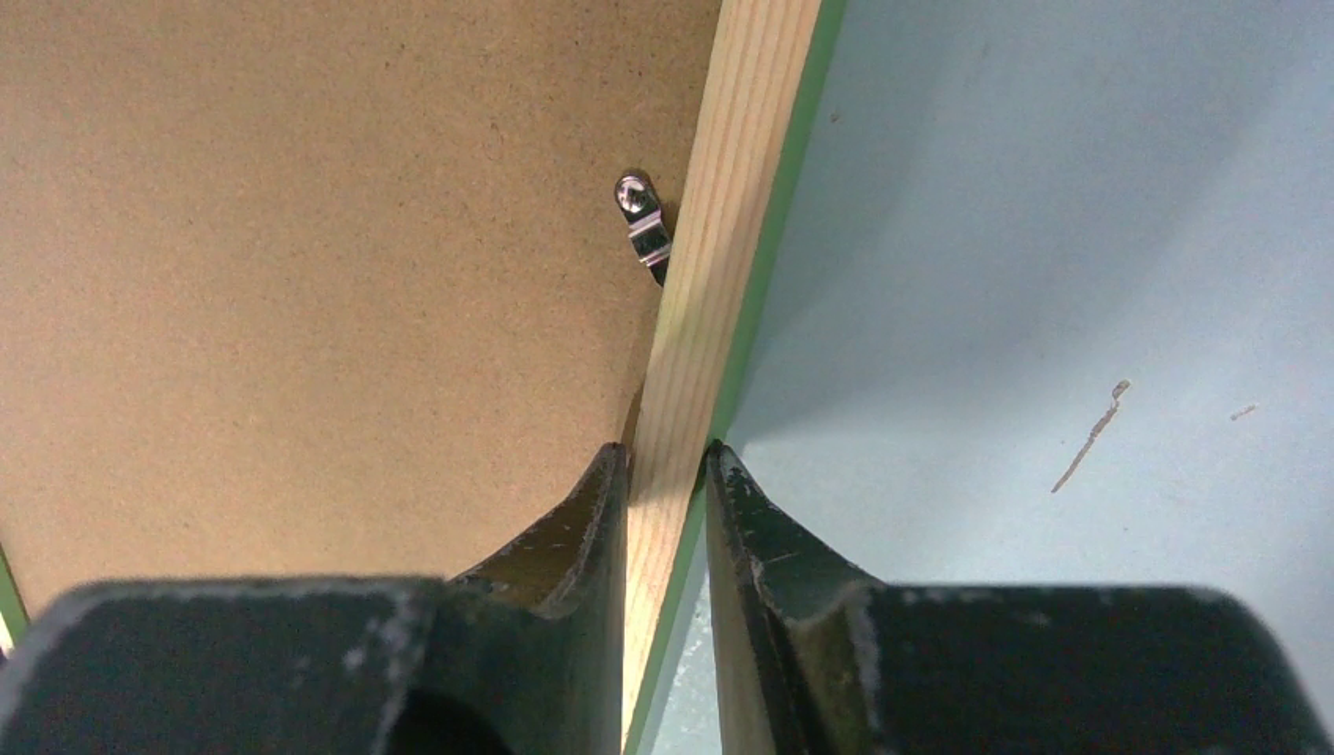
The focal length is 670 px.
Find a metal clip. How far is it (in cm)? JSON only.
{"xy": [636, 197], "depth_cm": 13.0}
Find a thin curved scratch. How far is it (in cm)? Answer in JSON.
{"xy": [1123, 386], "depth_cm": 11.9}
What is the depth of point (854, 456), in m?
0.142
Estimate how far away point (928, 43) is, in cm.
10.7
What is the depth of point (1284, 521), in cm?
12.0
